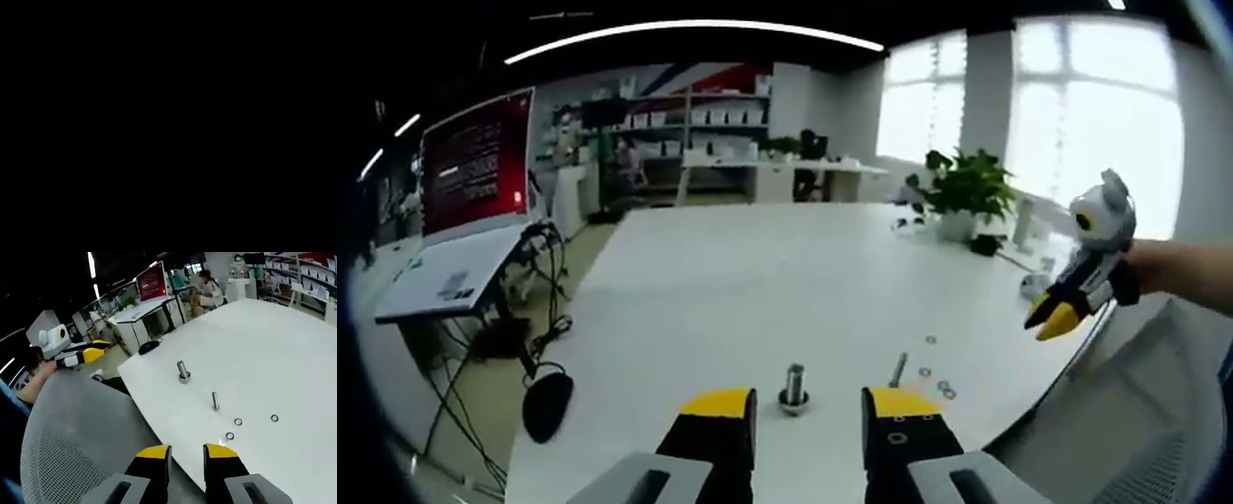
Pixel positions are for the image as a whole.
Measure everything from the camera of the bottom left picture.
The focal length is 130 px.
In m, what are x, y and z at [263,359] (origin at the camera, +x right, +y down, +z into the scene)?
(0.303, -0.066, 0.341)

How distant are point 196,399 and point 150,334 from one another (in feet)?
7.264

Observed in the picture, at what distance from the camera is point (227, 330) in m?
0.536

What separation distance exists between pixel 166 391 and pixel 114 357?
2.981 meters

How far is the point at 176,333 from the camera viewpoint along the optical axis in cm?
69.1

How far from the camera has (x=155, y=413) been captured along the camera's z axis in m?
0.348

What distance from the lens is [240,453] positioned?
196 mm

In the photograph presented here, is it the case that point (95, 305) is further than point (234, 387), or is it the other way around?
point (95, 305)

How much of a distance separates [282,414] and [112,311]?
212.67 inches

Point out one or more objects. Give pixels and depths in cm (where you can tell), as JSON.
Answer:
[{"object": "wide-based stud", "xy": [183, 371], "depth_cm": 37.3}, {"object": "washers", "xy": [238, 422], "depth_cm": 24.6}, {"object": "thin stud", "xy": [215, 401], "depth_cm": 26.6}, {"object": "person", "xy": [206, 288]}]

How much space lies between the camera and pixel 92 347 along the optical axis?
11.38 inches

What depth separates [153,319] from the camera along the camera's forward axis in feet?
7.345

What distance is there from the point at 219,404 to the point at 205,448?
0.740ft

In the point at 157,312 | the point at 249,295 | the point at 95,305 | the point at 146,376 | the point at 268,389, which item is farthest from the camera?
the point at 95,305

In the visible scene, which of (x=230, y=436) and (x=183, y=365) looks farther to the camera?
(x=183, y=365)

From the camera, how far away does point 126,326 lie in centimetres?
217.0

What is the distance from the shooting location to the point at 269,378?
0.939 ft

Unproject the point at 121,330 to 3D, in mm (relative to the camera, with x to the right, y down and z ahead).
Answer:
(-873, -879, 2189)
